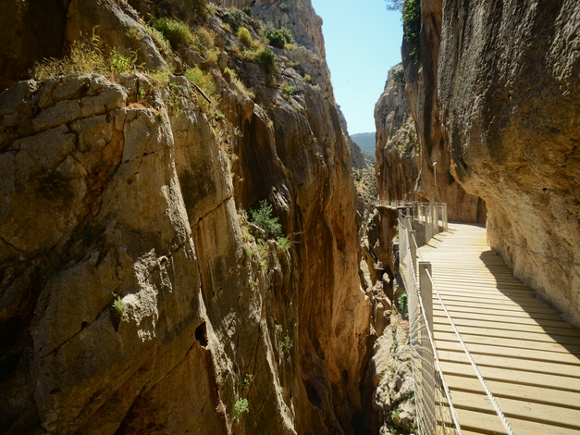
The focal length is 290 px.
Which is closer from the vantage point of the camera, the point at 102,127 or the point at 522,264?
the point at 102,127

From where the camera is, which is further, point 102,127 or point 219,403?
point 219,403

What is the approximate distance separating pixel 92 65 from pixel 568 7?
21.2 ft

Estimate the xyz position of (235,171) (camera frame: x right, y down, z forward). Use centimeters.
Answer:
(-189, -161, 1037)

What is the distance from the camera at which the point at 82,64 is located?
4.82 metres

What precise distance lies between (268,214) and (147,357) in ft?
22.4

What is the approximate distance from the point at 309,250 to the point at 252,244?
23.5 ft

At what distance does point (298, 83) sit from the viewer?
17.3 metres

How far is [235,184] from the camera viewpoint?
9801mm

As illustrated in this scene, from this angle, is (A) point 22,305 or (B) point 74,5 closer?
(A) point 22,305

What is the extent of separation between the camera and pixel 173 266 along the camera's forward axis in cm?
467

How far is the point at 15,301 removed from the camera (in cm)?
379

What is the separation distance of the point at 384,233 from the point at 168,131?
85.4 ft

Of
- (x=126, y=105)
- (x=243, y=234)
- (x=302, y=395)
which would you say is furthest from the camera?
(x=302, y=395)

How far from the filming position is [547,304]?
527 centimetres

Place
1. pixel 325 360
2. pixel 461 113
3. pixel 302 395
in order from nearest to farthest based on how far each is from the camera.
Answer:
pixel 461 113 → pixel 302 395 → pixel 325 360

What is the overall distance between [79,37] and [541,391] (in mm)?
10007

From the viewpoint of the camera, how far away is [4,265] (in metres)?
3.87

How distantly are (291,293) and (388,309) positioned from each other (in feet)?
59.7

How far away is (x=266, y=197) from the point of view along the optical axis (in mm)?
11550

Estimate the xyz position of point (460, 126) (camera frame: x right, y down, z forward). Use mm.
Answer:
(3808, -2032, 6288)

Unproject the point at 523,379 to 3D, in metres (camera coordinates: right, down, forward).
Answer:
(3.12, 2.16, 3.72)

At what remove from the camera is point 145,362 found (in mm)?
4203
